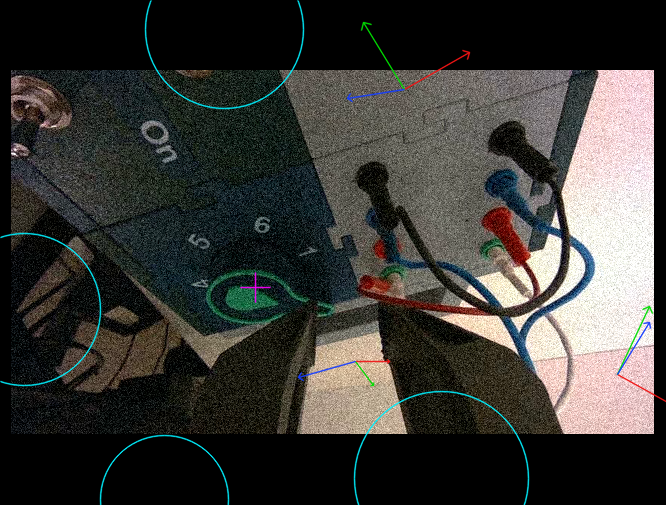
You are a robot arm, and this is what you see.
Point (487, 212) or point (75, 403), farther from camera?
point (75, 403)

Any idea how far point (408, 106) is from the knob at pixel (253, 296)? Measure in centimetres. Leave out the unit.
10.9

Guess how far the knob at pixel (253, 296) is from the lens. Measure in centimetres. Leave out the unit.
16.0

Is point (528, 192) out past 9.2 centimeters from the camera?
Yes

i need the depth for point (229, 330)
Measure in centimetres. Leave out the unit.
21.9

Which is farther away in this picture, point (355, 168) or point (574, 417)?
point (574, 417)

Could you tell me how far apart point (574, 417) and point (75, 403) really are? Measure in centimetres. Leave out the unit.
63.7

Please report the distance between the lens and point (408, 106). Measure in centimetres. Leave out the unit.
12.2

